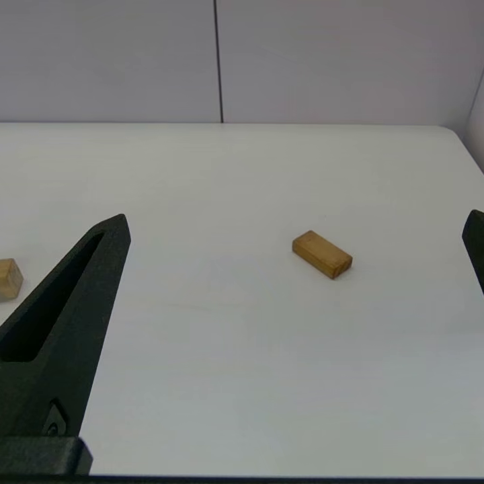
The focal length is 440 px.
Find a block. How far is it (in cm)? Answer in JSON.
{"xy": [315, 249], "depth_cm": 44.1}
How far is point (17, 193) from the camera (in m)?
0.551
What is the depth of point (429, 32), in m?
0.603
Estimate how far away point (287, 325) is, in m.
0.382
